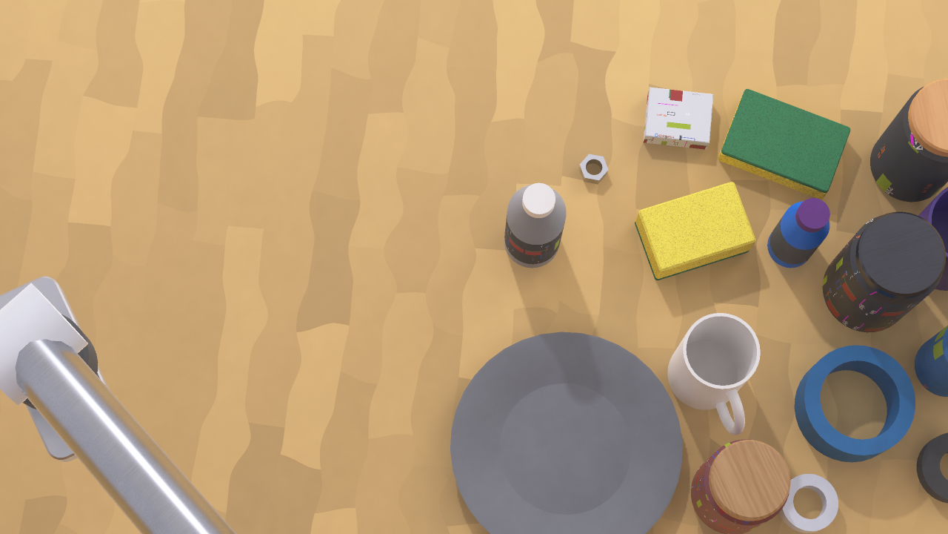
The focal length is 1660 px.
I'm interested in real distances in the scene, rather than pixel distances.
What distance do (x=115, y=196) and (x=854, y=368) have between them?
756mm

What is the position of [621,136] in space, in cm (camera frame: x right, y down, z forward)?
(15.1, -13.4, 169.6)

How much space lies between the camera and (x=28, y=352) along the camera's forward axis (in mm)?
1087

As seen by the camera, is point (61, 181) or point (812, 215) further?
point (61, 181)

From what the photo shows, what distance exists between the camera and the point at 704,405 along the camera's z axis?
1.602m

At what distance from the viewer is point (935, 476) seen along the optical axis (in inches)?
62.71

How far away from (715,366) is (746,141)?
229 mm

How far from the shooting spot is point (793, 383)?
1.633 metres

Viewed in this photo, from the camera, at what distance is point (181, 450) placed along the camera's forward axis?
5.280ft

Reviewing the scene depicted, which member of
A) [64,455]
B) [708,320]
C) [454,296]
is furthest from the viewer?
[454,296]

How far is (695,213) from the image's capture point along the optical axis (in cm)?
163.4

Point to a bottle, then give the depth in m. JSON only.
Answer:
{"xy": [534, 225], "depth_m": 1.547}

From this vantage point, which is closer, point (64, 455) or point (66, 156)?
point (64, 455)

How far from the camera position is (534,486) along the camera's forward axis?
1601mm

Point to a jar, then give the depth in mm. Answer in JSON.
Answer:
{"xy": [884, 271], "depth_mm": 1513}

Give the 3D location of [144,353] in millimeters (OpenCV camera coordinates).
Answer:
(-325, 85, 1633)

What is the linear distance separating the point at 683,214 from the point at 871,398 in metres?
0.258

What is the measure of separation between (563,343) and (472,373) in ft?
0.311

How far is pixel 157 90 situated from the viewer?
1703 millimetres
